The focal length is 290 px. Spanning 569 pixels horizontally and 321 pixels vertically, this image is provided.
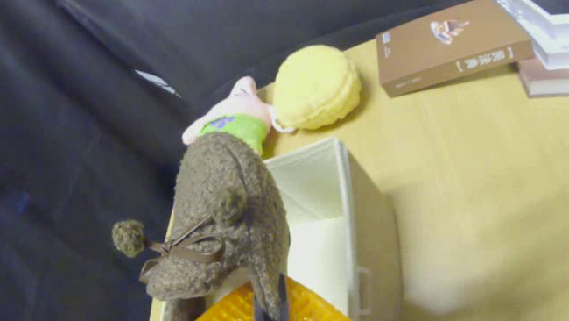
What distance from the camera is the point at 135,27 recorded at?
0.75 meters

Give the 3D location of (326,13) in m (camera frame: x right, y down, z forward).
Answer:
(0.119, -0.473, 0.705)

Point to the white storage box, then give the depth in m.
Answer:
[355, 231], 0.189 m

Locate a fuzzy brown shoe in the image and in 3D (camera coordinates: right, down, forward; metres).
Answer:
(223, 221), at (-0.027, 0.030, 0.121)

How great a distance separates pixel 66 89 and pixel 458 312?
100.3 centimetres

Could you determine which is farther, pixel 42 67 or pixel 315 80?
pixel 42 67

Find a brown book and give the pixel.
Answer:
(452, 46)

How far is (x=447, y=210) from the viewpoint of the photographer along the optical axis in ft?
1.04

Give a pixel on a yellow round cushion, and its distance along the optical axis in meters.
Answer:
(316,87), 0.453 meters

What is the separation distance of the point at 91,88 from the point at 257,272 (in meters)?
0.86

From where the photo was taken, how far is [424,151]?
0.38m

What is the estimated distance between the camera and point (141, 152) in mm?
791

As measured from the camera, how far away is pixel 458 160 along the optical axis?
1.127ft

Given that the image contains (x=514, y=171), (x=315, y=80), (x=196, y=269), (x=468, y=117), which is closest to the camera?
(x=196, y=269)

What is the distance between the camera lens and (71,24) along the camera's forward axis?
65.1cm

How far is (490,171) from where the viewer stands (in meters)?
0.31

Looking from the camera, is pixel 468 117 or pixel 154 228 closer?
pixel 468 117

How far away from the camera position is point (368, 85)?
52.1cm

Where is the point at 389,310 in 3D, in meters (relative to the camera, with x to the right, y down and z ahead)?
(0.099, 0.158, 0.221)

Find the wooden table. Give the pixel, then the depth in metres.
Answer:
[495, 194], 0.288 metres

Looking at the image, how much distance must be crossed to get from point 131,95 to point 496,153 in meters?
0.95

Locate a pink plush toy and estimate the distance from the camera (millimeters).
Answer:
[233, 115], 538 millimeters

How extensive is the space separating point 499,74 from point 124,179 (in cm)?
90.8
